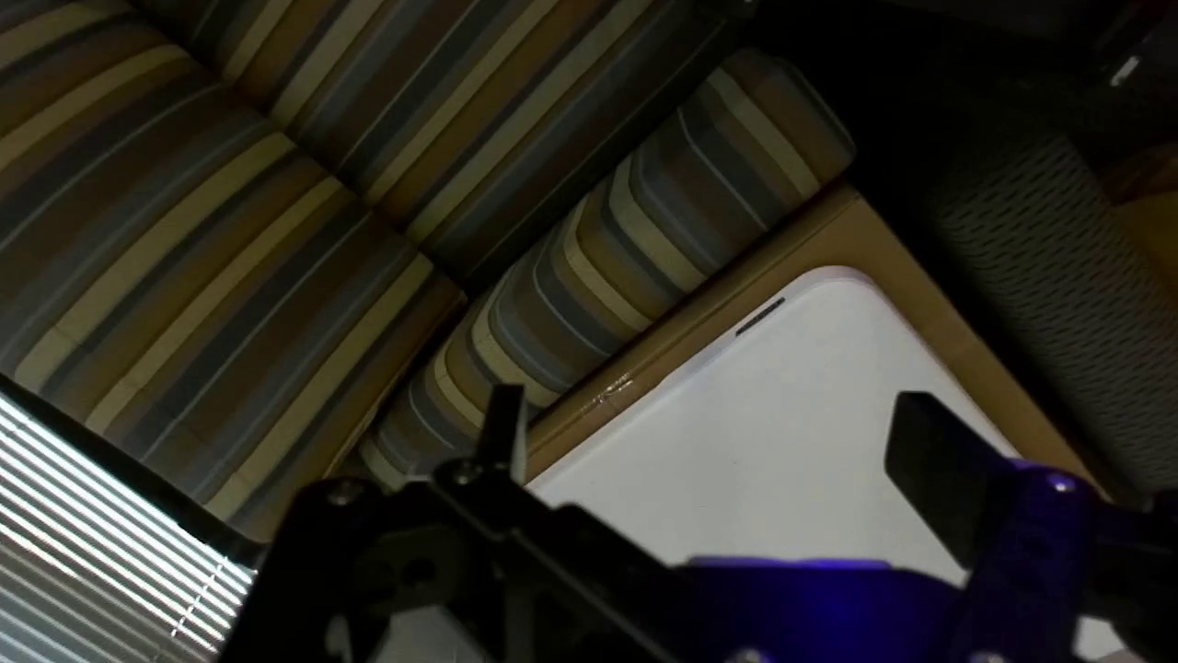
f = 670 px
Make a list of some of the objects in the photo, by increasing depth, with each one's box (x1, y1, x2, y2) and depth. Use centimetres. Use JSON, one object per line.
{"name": "white plastic tray", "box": [530, 267, 1016, 583], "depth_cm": 68.5}
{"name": "striped sofa", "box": [0, 0, 853, 541], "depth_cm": 73.1}
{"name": "white window blind", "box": [0, 396, 253, 663], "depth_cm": 102.5}

